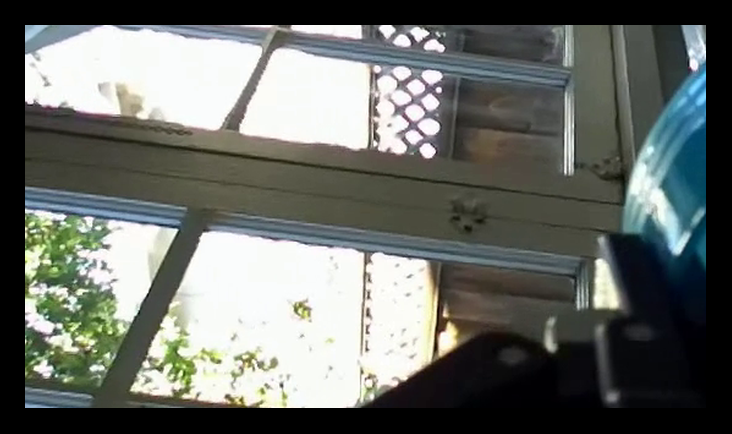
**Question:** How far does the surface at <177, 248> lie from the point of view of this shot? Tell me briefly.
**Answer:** Somewhere near 0.925 metres.

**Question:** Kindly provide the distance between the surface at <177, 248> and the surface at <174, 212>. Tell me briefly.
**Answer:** Roughly 0.045 metres.

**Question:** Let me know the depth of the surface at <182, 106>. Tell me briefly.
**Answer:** Close to 1.121 metres.

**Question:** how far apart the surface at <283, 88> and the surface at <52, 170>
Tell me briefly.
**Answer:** Close to 0.306 metres.

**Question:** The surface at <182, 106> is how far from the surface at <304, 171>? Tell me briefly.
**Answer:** Estimated: 0.216 metres.

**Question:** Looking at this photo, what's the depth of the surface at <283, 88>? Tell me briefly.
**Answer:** About 1.163 metres from the camera.

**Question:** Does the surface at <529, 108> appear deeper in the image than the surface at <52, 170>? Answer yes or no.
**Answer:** yes

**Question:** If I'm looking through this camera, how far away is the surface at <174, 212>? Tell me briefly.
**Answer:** About 0.951 metres.

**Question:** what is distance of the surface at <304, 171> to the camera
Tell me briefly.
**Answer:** Its depth is about 0.995 metres.

